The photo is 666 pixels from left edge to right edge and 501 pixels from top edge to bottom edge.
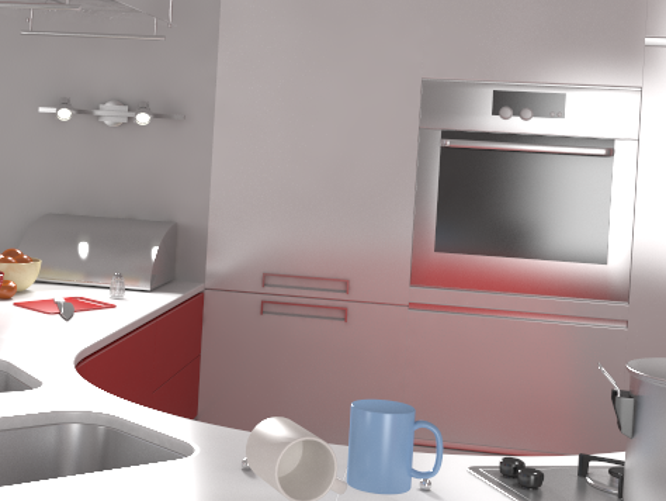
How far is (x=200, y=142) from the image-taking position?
145 inches

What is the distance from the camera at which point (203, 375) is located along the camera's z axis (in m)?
3.74

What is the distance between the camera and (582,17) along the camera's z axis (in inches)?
140

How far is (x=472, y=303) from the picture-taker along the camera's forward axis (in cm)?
364

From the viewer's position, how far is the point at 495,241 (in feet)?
11.9

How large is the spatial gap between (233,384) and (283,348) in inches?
7.3

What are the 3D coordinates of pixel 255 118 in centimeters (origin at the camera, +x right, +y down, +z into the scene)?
(-23, -39, 366)

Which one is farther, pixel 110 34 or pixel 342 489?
pixel 110 34

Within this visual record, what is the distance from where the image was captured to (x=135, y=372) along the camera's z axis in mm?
2945

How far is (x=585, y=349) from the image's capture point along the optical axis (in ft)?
11.9

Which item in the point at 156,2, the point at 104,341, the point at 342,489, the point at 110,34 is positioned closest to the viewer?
the point at 342,489

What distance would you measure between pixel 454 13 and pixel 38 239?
4.44 feet

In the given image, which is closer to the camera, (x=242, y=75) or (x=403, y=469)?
(x=403, y=469)

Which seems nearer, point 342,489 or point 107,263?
point 342,489

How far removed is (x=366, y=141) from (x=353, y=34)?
31cm

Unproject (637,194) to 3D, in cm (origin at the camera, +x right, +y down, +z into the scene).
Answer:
(83, -16, 357)

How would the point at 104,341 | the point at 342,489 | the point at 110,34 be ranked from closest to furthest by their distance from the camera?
the point at 342,489 → the point at 104,341 → the point at 110,34

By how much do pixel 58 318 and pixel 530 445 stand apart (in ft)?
4.87

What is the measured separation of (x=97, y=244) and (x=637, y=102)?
5.10ft

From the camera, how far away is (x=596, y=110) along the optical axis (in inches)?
140

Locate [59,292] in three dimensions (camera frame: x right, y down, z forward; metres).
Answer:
(-0.73, 0.11, 3.29)

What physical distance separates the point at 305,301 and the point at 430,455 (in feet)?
6.03

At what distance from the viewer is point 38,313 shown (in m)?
2.91
